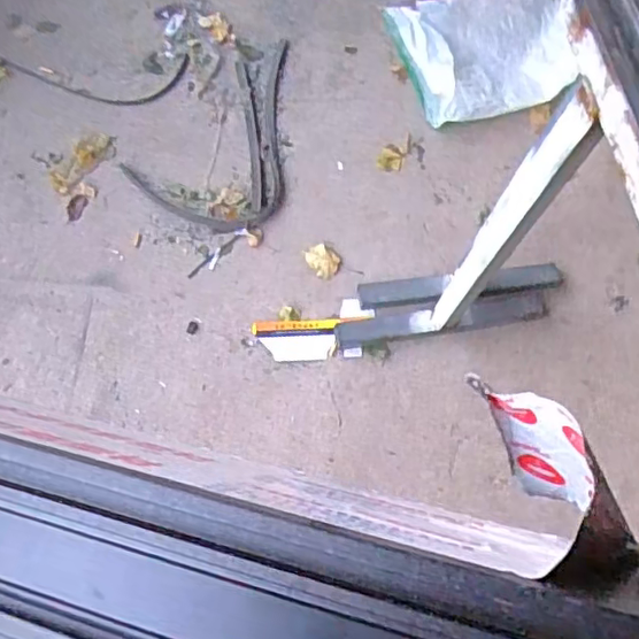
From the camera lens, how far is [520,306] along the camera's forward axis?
5.225 ft

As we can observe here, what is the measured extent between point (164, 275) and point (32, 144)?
0.53 metres

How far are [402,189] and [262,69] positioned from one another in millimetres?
541

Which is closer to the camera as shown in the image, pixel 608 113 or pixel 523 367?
pixel 608 113

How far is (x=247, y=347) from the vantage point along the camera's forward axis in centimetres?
155.5

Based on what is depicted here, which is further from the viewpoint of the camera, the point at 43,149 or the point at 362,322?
the point at 43,149

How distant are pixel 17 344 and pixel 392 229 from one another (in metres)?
0.94

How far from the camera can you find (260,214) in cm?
167.5

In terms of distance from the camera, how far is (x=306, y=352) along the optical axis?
1.55m

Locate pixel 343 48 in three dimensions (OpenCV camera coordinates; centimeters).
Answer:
(6.8, -77.7, 188.5)

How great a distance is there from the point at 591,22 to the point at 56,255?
1280 millimetres

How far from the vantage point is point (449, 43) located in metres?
1.82

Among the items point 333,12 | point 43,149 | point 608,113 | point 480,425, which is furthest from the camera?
point 333,12

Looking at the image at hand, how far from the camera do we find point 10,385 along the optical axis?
58.92 inches

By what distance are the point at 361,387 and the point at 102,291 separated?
25.95 inches

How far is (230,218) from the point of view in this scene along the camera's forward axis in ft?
5.48

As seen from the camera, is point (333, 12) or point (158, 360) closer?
point (158, 360)

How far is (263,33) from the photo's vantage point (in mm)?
1895

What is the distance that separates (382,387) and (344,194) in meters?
0.53

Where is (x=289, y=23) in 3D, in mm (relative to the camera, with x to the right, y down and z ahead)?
(-88, -857, 1902)

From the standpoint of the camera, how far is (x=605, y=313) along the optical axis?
162.2 centimetres

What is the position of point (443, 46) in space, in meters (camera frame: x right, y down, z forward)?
(0.343, -0.758, 1.823)

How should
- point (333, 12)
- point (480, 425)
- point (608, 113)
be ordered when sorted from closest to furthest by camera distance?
point (608, 113)
point (480, 425)
point (333, 12)
